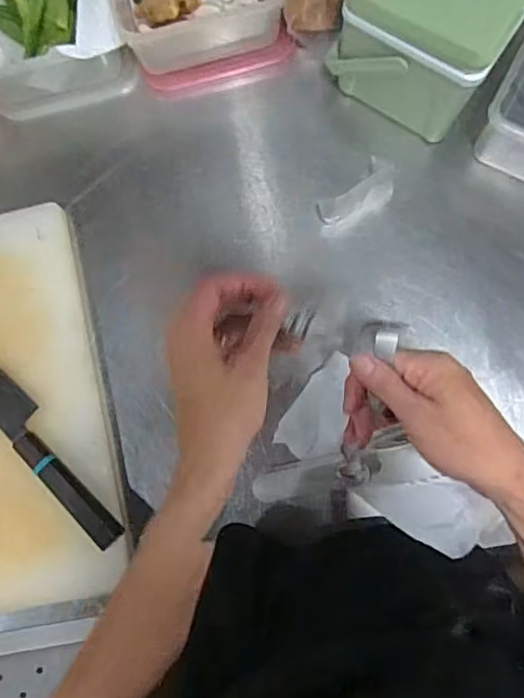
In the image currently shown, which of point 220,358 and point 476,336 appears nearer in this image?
point 220,358

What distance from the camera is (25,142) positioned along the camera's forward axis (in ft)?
2.282

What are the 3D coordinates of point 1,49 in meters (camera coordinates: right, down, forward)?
(-0.283, -0.323, 0.667)

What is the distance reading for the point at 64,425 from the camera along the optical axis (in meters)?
0.601

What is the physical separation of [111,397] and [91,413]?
2.6cm

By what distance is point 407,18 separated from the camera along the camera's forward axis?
501mm

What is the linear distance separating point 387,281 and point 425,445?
0.858ft

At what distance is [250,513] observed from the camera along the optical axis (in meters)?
0.594

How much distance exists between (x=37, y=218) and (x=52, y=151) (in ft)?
0.434

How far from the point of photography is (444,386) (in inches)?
16.38

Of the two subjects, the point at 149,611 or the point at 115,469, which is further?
the point at 115,469

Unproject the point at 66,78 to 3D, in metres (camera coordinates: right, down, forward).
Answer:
(-0.198, -0.271, 0.622)

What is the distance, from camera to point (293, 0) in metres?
0.586

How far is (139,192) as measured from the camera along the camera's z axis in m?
0.633

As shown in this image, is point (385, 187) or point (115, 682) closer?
point (115, 682)

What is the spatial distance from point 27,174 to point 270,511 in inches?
18.63

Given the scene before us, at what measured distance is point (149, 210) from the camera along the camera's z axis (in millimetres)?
632

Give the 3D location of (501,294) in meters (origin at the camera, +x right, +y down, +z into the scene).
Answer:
(0.235, -0.053, 0.620)

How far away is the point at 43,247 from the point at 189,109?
21.5 cm

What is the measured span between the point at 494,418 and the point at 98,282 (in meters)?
0.407

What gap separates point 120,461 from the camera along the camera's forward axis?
60.1 centimetres
